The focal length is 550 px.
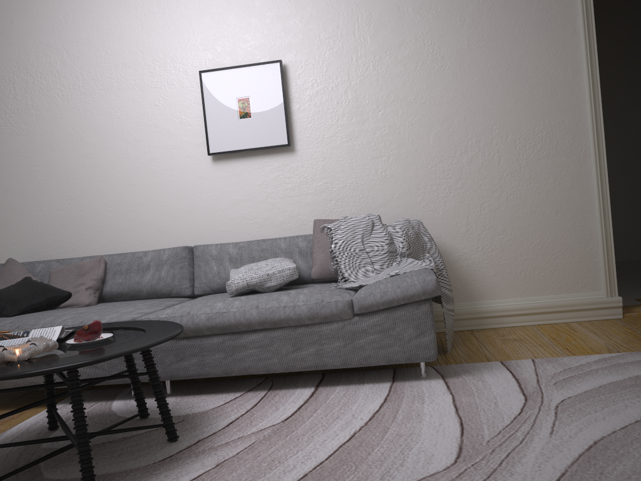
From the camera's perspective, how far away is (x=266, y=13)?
3765 mm

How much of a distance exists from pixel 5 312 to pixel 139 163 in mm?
1331

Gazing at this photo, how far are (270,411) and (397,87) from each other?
227 centimetres

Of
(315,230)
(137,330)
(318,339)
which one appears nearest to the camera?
(137,330)

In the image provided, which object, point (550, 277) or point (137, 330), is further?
point (550, 277)

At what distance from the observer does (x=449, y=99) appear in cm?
365

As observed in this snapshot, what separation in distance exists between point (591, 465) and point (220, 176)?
2.94 metres

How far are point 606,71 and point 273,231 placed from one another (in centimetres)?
506

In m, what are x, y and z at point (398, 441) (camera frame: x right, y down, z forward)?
(0.20, 0.70, 1.94)

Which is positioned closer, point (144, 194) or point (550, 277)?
point (550, 277)

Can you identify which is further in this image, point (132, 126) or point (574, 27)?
point (132, 126)

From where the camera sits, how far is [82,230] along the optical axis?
13.1ft

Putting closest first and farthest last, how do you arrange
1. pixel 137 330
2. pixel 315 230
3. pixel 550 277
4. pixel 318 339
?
pixel 137 330, pixel 318 339, pixel 315 230, pixel 550 277

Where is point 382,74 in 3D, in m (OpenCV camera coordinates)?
(0.27, -1.11, 3.69)

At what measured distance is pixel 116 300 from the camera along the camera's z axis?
362 cm

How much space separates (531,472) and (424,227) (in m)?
1.95

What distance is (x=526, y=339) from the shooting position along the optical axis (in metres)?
3.28

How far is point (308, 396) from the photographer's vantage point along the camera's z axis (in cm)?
256

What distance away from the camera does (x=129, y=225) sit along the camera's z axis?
395 centimetres

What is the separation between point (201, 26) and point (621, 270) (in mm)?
4804

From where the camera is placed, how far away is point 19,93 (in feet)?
13.1

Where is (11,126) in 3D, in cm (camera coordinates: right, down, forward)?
(-240, -83, 402)

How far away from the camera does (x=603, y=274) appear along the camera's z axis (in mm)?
3560
